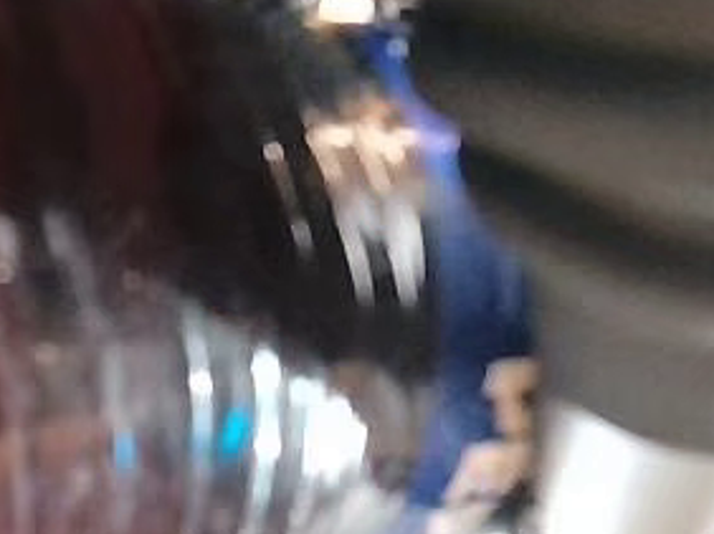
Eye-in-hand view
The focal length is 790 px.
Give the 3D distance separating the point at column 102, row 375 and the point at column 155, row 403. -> 0.005 metres.
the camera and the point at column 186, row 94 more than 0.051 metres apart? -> Yes.
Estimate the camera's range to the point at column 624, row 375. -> 0.072 metres.
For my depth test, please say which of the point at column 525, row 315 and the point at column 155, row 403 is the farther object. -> The point at column 525, row 315.
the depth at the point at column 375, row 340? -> 0.078 metres.
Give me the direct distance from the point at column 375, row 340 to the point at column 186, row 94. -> 0.028 metres.
